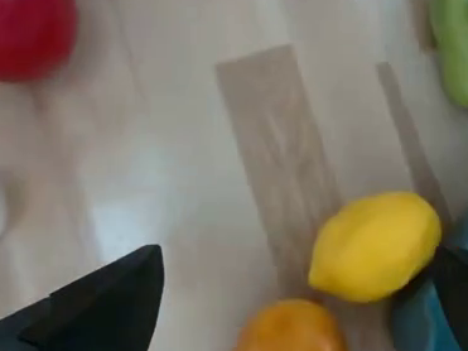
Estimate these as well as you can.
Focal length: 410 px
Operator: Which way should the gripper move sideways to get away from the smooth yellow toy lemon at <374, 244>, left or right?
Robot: Left
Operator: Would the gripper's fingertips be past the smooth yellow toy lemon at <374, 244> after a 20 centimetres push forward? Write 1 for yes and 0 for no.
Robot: 1
